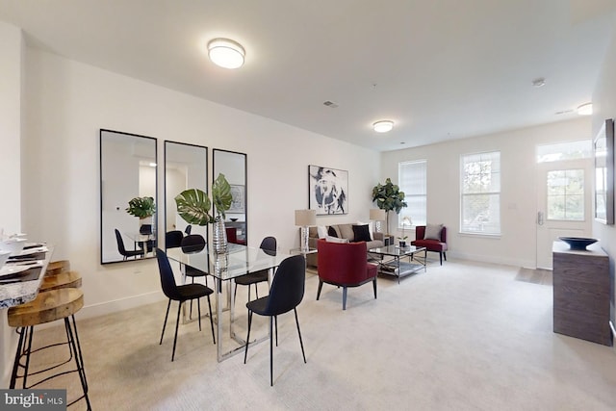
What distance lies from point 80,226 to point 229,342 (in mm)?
2150

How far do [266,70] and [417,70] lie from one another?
1.80 metres

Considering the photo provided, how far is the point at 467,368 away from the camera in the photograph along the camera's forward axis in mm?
2107

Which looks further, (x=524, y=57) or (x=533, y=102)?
(x=533, y=102)

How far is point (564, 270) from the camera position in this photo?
8.69 feet

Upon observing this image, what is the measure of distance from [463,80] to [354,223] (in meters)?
3.96

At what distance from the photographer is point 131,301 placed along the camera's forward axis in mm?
3279

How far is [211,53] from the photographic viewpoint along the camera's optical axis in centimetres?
262

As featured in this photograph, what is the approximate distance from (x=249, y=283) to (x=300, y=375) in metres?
1.08

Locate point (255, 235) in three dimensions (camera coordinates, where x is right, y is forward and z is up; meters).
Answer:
(-0.92, 4.61, -0.52)

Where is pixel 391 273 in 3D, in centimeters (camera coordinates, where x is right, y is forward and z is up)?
(147, 465, -121)

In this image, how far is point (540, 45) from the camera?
2.64 meters

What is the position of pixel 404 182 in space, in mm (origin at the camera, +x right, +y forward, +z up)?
(2735, 7445, 653)

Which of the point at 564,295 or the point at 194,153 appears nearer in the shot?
the point at 564,295

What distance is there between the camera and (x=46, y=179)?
2.78 metres

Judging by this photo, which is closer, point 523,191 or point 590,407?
point 590,407

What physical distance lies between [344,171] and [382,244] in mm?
1984

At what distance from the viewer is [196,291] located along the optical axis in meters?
2.40

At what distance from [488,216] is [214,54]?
6.34 m

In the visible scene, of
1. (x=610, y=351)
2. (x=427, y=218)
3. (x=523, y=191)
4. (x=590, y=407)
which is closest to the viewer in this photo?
(x=590, y=407)

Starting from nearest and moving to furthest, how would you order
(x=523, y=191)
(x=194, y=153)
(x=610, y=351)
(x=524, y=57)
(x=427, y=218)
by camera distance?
(x=610, y=351), (x=524, y=57), (x=194, y=153), (x=523, y=191), (x=427, y=218)

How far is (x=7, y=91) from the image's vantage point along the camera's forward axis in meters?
2.34

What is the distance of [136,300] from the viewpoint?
332 cm
